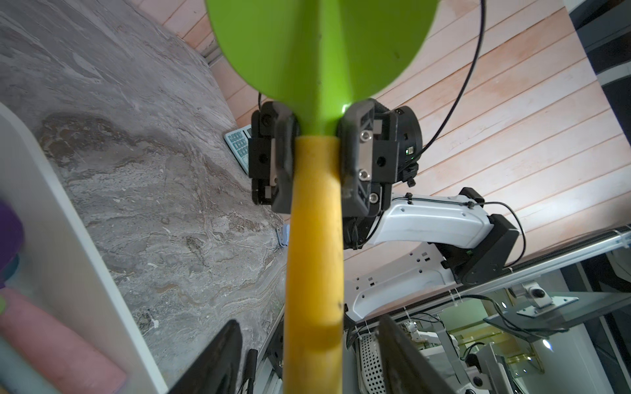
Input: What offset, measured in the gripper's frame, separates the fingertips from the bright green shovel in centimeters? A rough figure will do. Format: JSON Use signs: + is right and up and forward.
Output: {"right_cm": 1, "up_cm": 9, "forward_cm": 3}
